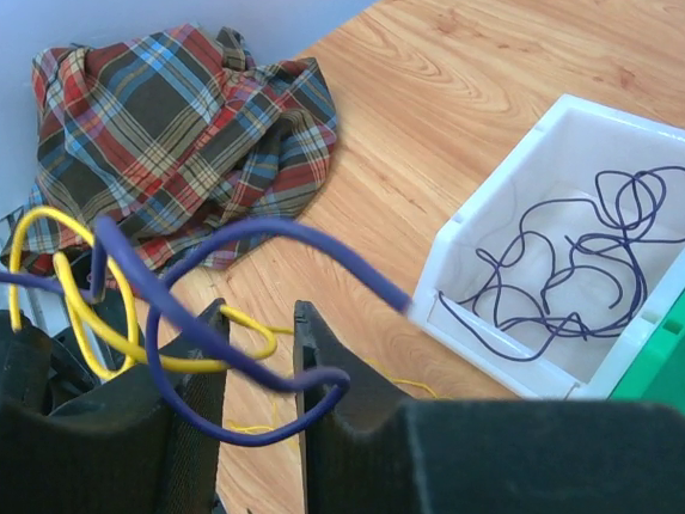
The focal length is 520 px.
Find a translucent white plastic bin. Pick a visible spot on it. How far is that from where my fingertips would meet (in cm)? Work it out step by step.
Where the fingertips would meet: at (262, 314), depth ≈ 14.9 cm
Translucent white plastic bin: at (588, 139), depth ≈ 33.6 cm
Forward = object depth - fingertip depth = 33.6 - 14.9 = 18.7 cm
Right of the fingertips ≈ 20.7 cm
Down from the fingertips ≈ -9.1 cm
Straight-line distance = sqrt(forward^2 + right^2 + down^2) = sqrt(18.7^2 + 20.7^2 + (-9.1)^2) = 29.3 cm
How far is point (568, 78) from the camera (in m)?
0.456
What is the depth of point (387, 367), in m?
0.361
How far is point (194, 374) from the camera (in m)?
0.091
